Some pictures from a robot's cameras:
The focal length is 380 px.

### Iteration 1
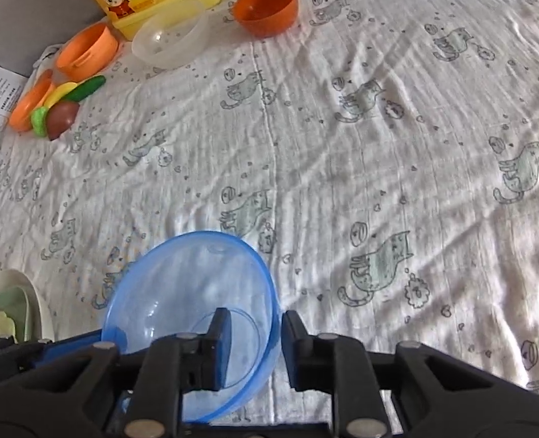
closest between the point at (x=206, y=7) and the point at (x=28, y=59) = point at (x=206, y=7)
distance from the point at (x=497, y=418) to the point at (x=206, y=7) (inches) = 19.0
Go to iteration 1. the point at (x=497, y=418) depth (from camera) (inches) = 2.1

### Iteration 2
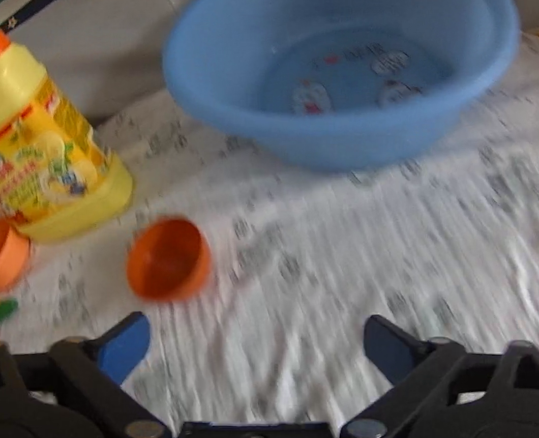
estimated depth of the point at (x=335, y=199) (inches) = 10.7
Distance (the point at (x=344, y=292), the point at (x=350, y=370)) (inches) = 2.0

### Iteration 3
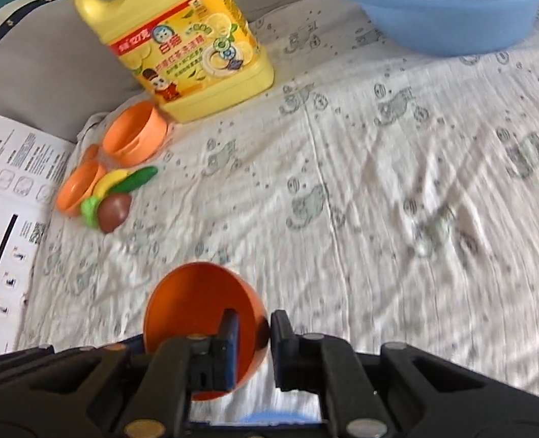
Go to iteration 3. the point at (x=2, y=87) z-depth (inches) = 23.1
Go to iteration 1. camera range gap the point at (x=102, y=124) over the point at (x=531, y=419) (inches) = 12.9

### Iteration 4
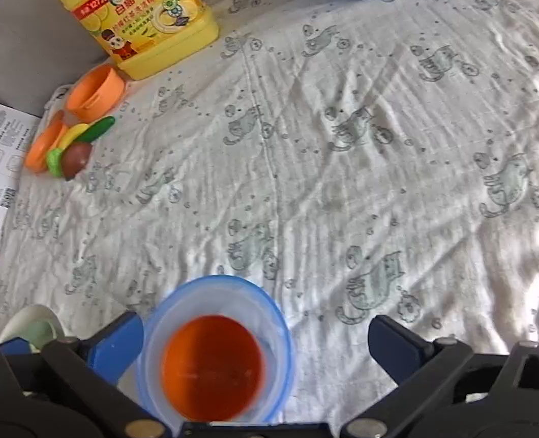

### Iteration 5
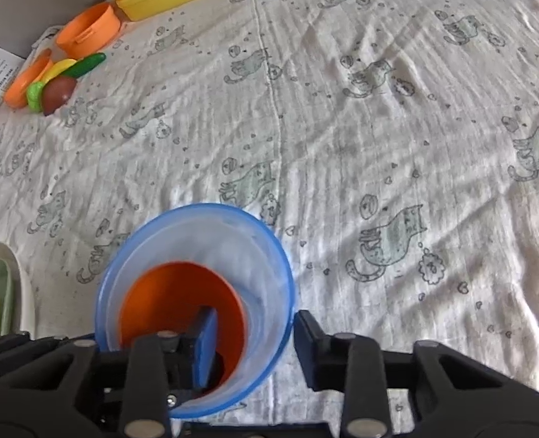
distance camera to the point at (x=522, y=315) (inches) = 6.0
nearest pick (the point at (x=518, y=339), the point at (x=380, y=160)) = point at (x=518, y=339)

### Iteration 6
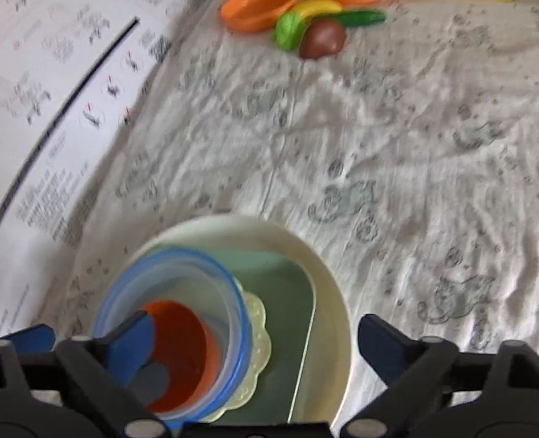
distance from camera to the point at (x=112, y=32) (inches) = 16.8
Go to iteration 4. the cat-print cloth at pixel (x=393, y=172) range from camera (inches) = 10.1
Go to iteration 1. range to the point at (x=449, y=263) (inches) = 7.7
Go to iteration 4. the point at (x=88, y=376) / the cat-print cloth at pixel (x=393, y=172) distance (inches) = 9.3
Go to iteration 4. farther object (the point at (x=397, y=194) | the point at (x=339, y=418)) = point at (x=397, y=194)
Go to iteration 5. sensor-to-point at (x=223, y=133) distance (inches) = 10.8
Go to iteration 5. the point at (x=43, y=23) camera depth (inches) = 21.8
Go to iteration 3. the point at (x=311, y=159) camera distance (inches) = 13.4
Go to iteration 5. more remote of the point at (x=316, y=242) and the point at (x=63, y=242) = point at (x=63, y=242)
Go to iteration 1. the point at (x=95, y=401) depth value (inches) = 2.5
